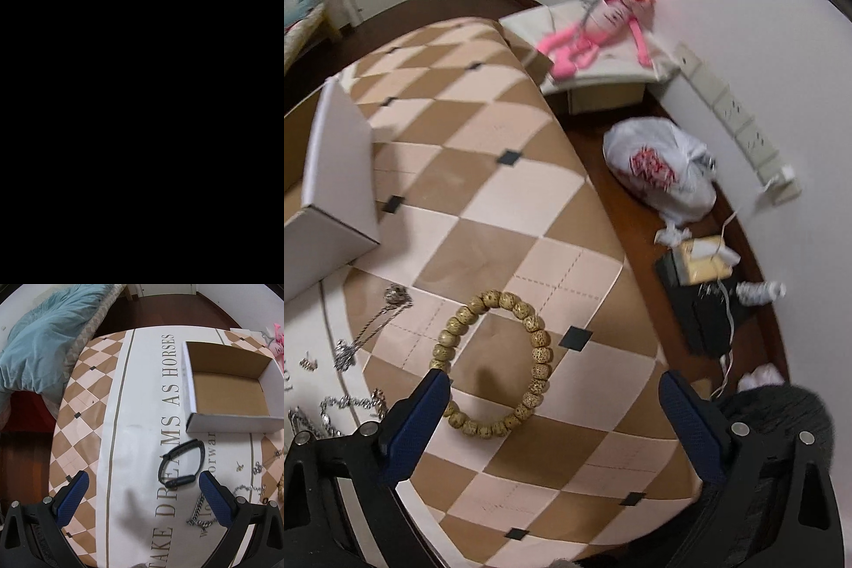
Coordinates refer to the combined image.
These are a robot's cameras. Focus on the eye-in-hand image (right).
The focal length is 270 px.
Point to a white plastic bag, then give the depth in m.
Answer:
(661, 174), 0.480 m

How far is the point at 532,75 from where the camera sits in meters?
0.303

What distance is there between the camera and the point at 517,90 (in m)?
0.170

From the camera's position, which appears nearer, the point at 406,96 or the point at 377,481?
the point at 377,481

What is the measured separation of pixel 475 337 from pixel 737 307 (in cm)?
67.7

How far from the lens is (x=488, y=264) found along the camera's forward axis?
149 millimetres

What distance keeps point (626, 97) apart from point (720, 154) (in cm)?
28.5

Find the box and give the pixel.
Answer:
[311,245]

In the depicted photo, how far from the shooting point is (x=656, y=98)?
2.033 feet

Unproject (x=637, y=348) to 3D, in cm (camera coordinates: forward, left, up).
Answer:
(15.0, -4.0, -3.7)

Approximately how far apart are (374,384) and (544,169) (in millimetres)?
176

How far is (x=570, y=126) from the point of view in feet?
2.165

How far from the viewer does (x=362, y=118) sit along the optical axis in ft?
0.447

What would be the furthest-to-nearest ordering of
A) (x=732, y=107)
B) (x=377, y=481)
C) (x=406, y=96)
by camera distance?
(x=732, y=107) > (x=406, y=96) > (x=377, y=481)

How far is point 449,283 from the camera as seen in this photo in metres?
0.145

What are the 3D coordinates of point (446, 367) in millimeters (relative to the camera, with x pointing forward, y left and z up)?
(138, 70, -48)

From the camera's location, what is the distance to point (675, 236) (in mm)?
621

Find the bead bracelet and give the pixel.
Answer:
[492,365]

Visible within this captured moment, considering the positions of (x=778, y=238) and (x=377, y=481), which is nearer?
(x=377, y=481)

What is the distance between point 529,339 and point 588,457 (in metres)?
0.081

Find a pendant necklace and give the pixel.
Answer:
(381, 324)
